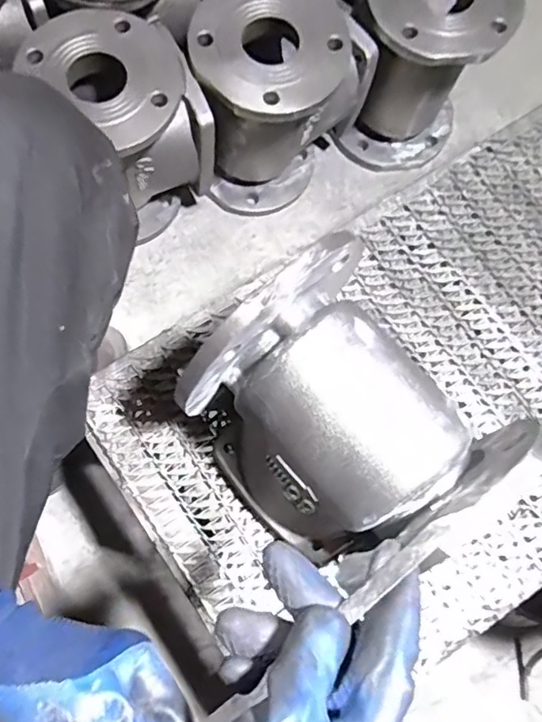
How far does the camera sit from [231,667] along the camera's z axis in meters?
0.247

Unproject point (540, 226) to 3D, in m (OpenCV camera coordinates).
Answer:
(0.273, -0.133, 0.624)

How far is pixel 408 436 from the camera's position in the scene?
1.191 feet

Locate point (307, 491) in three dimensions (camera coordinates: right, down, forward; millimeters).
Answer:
(26, 98, 401)

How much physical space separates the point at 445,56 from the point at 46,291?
56.8 centimetres

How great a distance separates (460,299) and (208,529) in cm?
34.3

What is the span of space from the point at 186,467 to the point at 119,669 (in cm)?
25.3

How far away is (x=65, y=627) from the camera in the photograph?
0.248 metres

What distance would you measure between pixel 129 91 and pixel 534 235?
0.454 m

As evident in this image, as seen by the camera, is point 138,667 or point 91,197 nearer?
point 138,667

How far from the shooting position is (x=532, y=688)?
2.161 ft

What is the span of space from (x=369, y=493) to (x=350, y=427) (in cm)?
4.5

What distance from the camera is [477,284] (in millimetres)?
596

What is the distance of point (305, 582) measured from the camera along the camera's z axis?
0.271 meters

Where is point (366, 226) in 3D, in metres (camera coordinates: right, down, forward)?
(0.094, -0.133, 0.597)

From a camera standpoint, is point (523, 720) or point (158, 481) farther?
point (523, 720)

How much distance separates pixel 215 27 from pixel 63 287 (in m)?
0.452

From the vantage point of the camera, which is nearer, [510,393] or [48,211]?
[48,211]

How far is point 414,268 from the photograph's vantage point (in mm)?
595

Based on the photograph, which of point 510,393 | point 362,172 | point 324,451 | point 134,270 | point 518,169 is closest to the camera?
point 324,451

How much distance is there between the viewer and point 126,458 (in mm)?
488

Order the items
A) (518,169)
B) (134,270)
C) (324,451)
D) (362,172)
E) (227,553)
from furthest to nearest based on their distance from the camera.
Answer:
1. (362,172)
2. (134,270)
3. (518,169)
4. (227,553)
5. (324,451)

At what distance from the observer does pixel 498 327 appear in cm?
58.4
